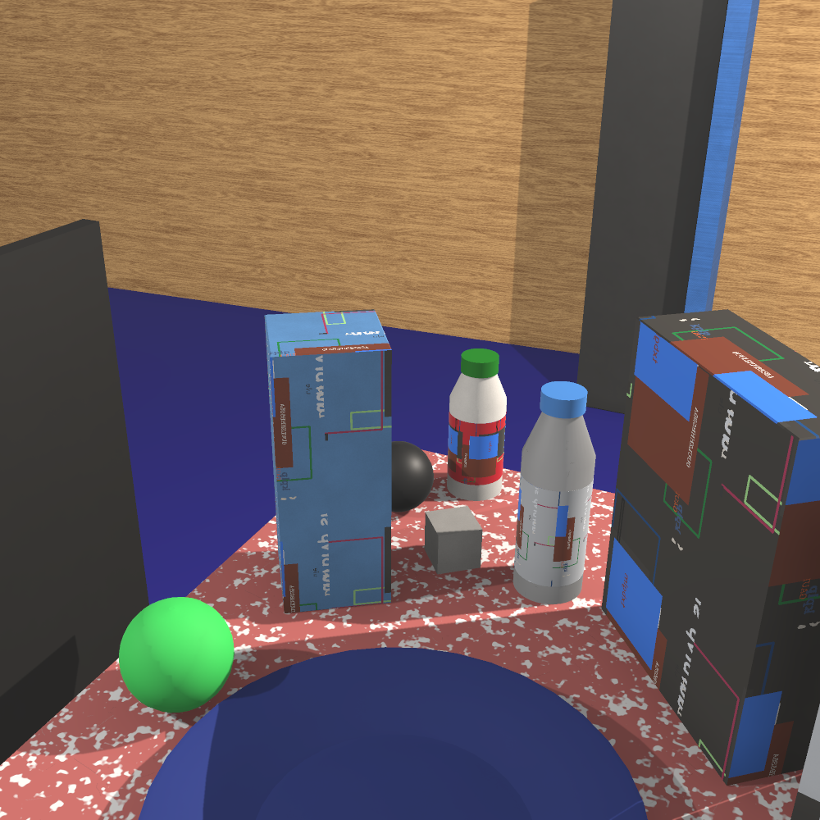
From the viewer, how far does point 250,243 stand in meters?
3.32

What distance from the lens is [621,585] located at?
0.64m

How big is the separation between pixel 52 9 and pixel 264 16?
2.562 feet

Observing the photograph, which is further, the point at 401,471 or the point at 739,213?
the point at 739,213

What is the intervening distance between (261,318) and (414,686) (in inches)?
111.55

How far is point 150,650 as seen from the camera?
55.0 cm

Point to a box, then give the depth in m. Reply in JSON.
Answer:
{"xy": [331, 457], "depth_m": 0.623}

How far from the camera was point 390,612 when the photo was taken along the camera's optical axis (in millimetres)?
672

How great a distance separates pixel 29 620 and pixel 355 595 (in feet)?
1.52

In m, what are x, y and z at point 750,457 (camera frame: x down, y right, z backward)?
(0.024, 0.168, -0.482)

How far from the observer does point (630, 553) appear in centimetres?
62.3

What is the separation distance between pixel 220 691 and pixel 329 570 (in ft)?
0.35

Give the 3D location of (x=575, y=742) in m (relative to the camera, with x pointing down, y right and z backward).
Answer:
(0.184, 0.092, -0.541)

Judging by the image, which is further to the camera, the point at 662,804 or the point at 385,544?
the point at 385,544

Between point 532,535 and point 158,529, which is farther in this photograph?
point 158,529

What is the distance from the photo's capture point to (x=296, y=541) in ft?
2.12

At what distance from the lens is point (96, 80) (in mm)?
3269

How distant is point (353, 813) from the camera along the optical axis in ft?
1.69
